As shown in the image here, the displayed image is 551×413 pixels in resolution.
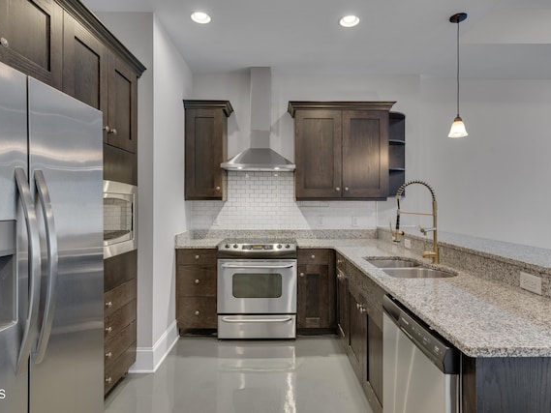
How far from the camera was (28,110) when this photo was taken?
116 centimetres

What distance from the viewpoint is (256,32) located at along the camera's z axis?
2.96 m

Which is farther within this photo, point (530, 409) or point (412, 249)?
point (412, 249)

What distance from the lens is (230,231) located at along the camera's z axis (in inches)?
154

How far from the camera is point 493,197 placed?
403cm

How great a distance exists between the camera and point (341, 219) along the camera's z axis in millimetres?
3972

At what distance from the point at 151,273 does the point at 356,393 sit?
1832 millimetres

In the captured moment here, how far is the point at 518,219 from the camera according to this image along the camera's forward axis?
402 centimetres

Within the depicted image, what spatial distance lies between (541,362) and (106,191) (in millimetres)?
2326

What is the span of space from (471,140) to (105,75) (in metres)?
4.10

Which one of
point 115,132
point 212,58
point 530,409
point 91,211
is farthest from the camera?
point 212,58

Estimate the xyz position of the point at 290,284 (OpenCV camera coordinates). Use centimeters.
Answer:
(15, 80, 324)

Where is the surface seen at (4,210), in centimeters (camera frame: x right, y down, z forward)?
(-88, 1, 106)

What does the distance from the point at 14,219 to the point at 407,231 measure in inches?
121

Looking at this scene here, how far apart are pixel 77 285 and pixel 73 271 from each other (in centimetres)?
8

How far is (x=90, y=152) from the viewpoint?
1.51 m

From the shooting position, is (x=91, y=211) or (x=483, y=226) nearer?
(x=91, y=211)

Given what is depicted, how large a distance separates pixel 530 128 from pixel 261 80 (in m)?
3.48

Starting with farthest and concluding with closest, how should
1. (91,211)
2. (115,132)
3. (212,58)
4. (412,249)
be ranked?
(212,58), (412,249), (115,132), (91,211)

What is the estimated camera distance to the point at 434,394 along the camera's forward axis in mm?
1106

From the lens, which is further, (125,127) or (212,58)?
(212,58)

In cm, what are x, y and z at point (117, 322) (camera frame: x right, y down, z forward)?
(-112, 83, 230)

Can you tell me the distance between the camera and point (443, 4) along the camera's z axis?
2.53 meters
